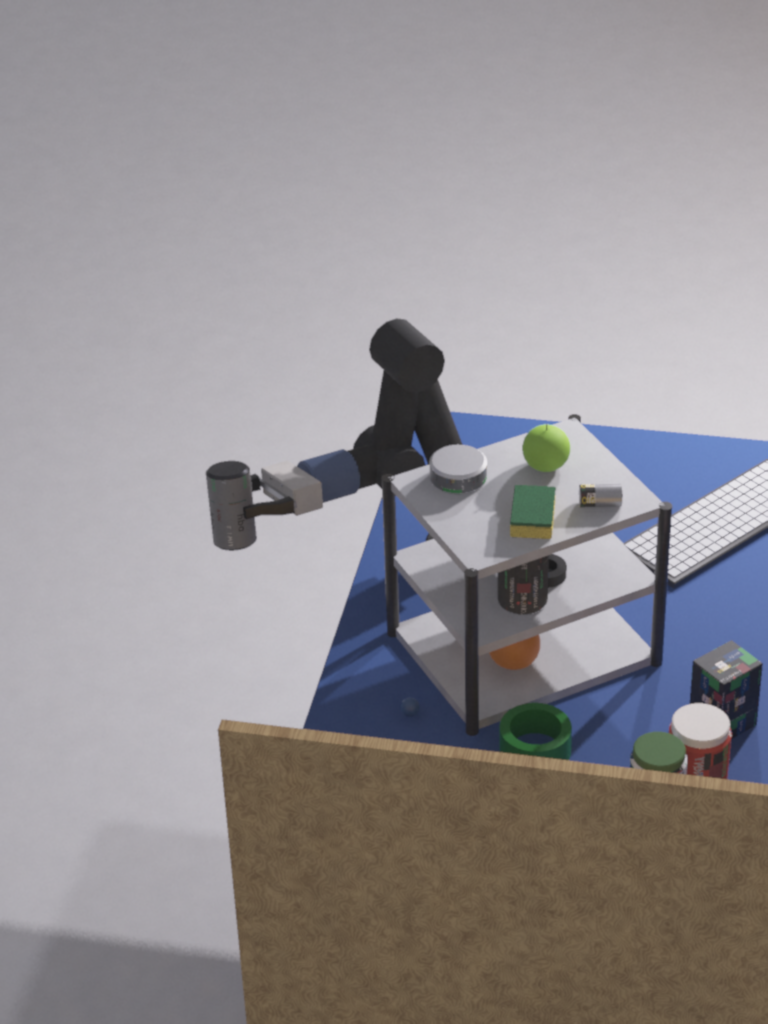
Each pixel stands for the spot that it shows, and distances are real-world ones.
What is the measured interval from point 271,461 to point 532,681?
2086mm

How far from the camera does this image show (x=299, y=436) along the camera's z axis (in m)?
5.457

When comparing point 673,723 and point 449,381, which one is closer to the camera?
point 673,723

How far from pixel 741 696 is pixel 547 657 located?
0.324 metres

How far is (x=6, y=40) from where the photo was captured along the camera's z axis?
7298 millimetres

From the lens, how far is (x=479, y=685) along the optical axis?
3.382 m

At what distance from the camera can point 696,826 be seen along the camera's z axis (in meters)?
2.800

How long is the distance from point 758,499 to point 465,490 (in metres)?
0.678

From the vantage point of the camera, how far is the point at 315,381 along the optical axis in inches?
222.37

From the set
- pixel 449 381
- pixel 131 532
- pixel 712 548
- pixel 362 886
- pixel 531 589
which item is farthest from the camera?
pixel 449 381

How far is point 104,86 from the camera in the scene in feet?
23.001

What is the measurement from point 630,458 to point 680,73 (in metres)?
3.392

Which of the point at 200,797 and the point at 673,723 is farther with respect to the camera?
the point at 200,797

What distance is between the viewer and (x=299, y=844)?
2.966m

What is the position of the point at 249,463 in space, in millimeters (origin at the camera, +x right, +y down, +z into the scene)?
(-323, -116, 5373)

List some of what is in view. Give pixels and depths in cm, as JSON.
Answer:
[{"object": "box", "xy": [729, 684], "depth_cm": 322.0}]

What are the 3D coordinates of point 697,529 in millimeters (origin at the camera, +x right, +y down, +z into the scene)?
(515, 29, 3674)

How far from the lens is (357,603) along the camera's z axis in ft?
11.721
